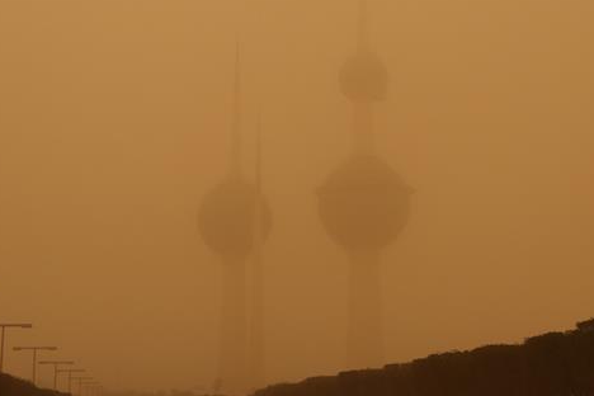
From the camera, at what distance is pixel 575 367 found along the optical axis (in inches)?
2397

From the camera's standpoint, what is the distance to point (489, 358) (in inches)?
2936

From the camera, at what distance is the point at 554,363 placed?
63560 mm

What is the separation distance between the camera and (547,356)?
211 ft

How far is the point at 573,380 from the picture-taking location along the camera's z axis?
202ft
